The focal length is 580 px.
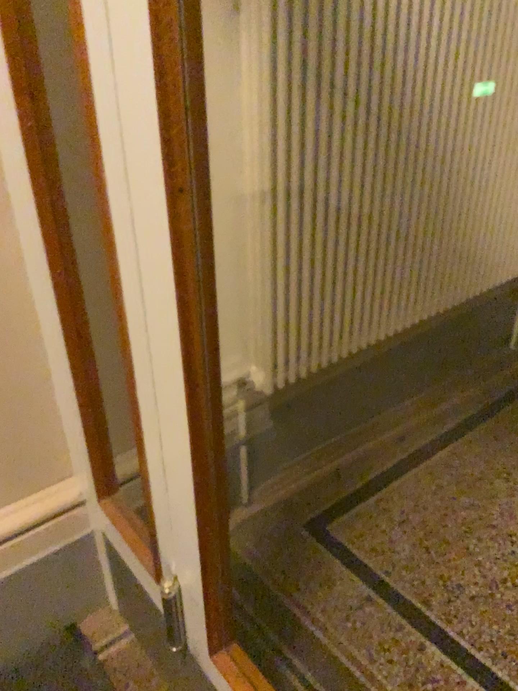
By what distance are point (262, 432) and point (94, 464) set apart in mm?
724

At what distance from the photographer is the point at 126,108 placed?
2.14ft

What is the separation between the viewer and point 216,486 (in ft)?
2.83

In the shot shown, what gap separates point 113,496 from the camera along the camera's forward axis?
134cm

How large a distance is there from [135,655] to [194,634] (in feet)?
1.53

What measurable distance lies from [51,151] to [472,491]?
5.48 ft

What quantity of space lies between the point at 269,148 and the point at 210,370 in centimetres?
85

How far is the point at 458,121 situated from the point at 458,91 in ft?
0.31

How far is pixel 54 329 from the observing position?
119 cm

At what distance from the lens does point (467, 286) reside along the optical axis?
228 centimetres

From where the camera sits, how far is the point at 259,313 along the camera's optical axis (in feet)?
5.34

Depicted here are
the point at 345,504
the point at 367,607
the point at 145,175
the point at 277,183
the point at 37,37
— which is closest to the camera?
the point at 145,175

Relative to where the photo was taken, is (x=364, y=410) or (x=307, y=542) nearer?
(x=307, y=542)

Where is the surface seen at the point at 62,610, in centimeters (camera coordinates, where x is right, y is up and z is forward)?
(-51, -70, 150)

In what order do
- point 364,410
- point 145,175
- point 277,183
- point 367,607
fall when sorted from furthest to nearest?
point 364,410
point 367,607
point 277,183
point 145,175

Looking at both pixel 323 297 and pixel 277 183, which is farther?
pixel 323 297

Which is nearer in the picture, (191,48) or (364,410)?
(191,48)

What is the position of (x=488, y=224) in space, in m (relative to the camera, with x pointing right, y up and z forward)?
(0.88, 0.44, 2.21)

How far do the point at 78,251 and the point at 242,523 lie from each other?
3.40 feet

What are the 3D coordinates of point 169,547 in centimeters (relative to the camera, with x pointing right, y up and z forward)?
(-16, -37, 103)

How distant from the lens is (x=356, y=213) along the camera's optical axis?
1703 millimetres

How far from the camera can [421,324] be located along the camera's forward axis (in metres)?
2.21

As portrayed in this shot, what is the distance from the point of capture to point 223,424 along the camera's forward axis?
182 centimetres
